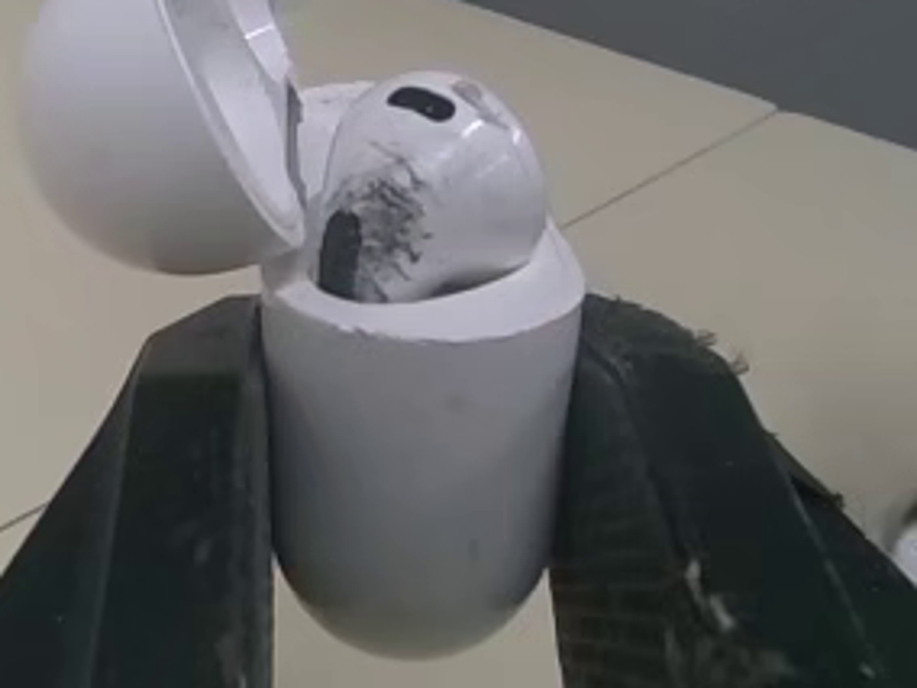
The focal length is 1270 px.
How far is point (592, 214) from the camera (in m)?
0.48
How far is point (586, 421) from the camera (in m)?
0.08
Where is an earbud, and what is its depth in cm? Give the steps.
Location: (431, 205)
Edges: (321, 187), (544, 187)
Apparent span = 544 - 321 = 223 px
True span ≈ 1.4 cm
Depth = focal length · true span / apparent span = 1270 · 1.4 / 223 = 8.0 cm
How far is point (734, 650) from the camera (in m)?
0.06
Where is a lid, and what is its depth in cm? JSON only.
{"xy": [156, 101], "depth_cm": 7.3}
